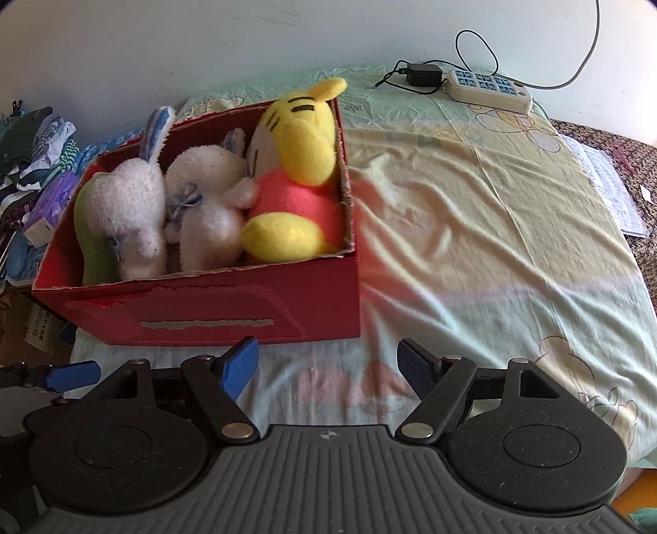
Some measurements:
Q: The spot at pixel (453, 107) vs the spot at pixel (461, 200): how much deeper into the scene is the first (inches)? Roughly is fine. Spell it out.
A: Five inches.
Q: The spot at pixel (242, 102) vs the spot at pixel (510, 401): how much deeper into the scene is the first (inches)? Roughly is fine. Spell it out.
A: Nineteen inches.
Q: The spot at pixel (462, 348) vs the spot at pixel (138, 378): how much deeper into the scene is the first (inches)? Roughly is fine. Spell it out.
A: Seven inches.
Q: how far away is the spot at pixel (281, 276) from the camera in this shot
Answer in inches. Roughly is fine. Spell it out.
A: Seven inches.
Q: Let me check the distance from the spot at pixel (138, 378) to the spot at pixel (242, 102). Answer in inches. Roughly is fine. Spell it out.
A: Twenty-four inches.
